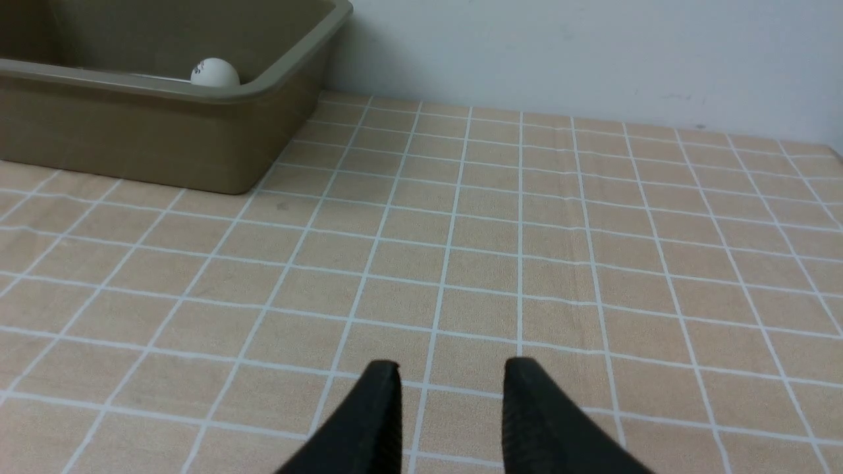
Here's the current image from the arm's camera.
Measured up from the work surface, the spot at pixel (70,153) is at 21 millimetres.
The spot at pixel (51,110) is 58 millimetres above the work surface.
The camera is 234 millimetres above the work surface.
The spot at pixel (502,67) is 41 millimetres above the work surface.
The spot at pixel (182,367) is 0 millimetres above the work surface.
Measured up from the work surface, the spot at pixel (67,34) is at 39 millimetres.
